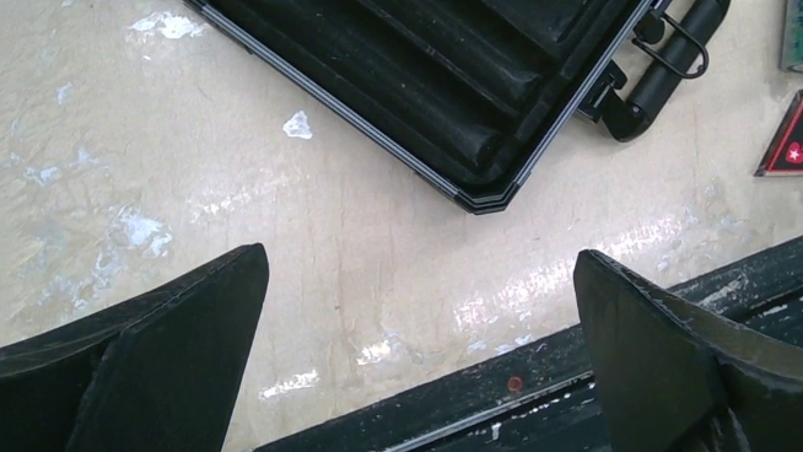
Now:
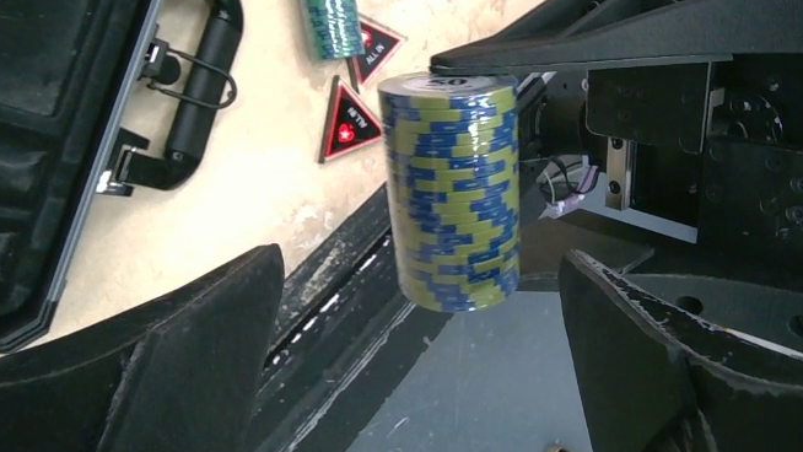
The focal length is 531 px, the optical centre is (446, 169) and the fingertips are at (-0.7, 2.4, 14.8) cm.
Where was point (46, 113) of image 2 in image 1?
[554, 39]
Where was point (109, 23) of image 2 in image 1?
out of view
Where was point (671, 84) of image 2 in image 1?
out of view
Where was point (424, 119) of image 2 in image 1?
out of view
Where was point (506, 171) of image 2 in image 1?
out of view
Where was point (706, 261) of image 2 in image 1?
out of view
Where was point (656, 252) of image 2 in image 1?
out of view
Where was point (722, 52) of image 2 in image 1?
out of view
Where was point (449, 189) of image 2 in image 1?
out of view
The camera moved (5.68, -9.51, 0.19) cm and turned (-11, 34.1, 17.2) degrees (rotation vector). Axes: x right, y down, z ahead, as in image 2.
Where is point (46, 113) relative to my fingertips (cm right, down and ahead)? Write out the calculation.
Same point in image 1: (554, 39)
Lens distortion: small
With the camera's turn undone = (554, 39) rotated by (11, -34.1, -17.2) degrees = (153, -73)
Disparity in y = -73 - 113 = -186 px
Pixels from centre = -73 - 169 = -242 px
Depth = (focal length × move down - pixels from centre × move ahead) / disparity = (531 × (-9.51) - (-242) × 0.19) / (-186) = (-5049.81 - (-45.98)) / (-186) = -5003.83 / (-186) = 26.9 cm
Right of the camera ≈ -20.6 cm
Down from the camera ≈ -2.9 cm
Offset = (right, down, depth) - fingertips = (-20.6, -2.9, 26.9) - (-0.7, 2.4, 14.8) = (-19.9, -5.3, 12.1) cm
If I closed now, would that point be between the fingertips? no
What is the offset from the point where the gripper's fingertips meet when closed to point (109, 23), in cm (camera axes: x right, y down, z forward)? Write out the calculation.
Same point in image 1: out of view, so can't triangulate
Depth by eye ≈ 27.6 cm
Right of the camera ≈ -17.7 cm
Down from the camera ≈ -7.7 cm
Offset = (right, down, depth) - fingertips = (-17.7, -7.7, 27.6) - (-0.7, 2.4, 14.8) = (-17.0, -10.1, 12.8) cm
If I closed now, would that point be between the fingertips? no
